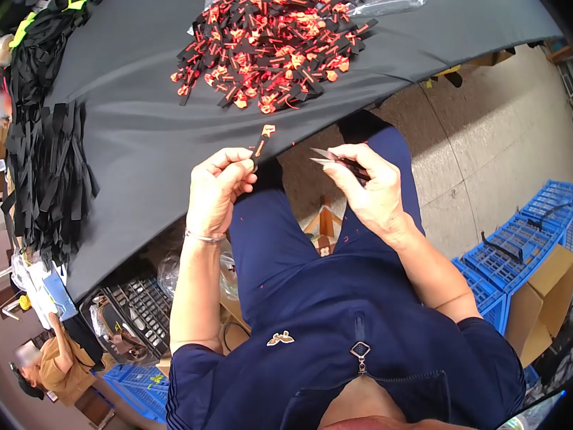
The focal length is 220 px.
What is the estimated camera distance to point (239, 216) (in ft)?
1.358

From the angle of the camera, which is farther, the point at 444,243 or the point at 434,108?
the point at 444,243

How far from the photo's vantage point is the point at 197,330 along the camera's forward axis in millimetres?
286

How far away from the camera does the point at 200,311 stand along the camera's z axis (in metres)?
0.285

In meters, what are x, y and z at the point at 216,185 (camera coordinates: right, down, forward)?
(-0.079, -0.033, 0.239)

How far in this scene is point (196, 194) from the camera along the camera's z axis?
0.820 feet

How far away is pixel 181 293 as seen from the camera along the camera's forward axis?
0.896ft

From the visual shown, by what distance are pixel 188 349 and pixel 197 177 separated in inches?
9.54

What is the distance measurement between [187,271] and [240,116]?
0.230 m

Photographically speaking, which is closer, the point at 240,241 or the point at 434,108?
the point at 240,241

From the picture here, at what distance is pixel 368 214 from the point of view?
0.805ft

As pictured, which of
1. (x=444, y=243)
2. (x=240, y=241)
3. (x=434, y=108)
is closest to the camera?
(x=240, y=241)

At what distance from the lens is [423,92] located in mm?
856

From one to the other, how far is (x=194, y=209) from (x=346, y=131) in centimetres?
53.1

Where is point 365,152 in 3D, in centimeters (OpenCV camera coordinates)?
(8.9, -6.9, 23.0)

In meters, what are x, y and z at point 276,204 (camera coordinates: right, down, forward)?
(-0.018, -0.021, 0.425)

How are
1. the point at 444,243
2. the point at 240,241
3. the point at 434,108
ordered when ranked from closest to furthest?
1. the point at 240,241
2. the point at 434,108
3. the point at 444,243

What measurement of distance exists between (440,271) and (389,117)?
90.1 centimetres

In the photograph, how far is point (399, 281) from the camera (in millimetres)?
316

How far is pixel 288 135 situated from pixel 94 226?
1.665ft

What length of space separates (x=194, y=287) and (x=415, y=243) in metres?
0.299

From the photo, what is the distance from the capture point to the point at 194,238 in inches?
9.69
